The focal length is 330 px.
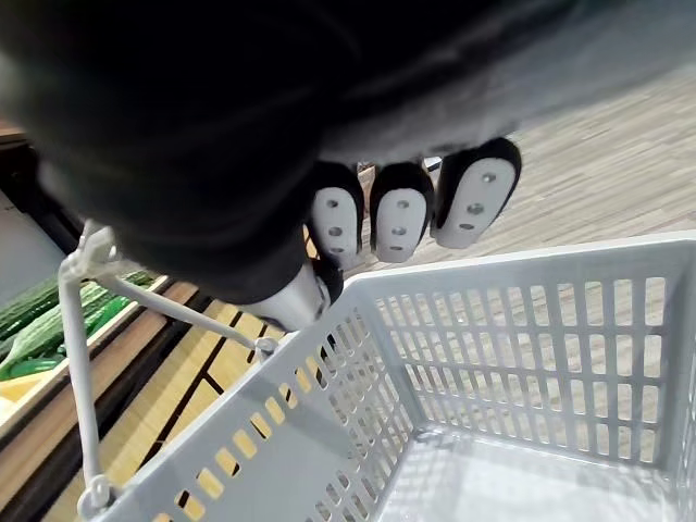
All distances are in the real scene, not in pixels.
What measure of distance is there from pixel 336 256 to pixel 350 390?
0.22 m

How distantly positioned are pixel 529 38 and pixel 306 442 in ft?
0.88

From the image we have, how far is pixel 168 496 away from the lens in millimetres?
186

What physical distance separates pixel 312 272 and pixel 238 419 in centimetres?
16.1

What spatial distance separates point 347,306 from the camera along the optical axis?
314 mm

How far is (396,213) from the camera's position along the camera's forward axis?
0.09 m

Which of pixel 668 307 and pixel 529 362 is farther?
pixel 529 362

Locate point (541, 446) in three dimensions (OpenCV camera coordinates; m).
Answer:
(0.174, 0.149, 0.282)

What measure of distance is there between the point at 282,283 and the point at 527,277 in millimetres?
204

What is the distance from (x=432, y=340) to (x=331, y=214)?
0.25m

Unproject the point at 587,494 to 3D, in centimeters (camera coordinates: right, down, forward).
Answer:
(19.5, 17.3, 25.4)

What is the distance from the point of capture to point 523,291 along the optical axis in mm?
236

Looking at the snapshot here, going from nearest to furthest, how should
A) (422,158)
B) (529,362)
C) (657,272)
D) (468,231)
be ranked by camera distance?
(422,158), (468,231), (657,272), (529,362)

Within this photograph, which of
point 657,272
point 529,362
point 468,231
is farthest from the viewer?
point 529,362

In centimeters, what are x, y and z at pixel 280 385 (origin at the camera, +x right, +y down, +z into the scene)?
(-4.4, 8.3, 24.3)

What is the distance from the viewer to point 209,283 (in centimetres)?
7.5

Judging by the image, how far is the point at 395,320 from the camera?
32.0cm

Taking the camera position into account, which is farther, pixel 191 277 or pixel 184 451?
pixel 184 451

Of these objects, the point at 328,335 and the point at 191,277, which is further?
the point at 328,335

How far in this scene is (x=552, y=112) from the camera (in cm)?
6.0

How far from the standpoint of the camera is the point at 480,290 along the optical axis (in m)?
0.25

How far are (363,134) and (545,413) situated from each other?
0.30 m

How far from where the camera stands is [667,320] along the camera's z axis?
0.20 metres
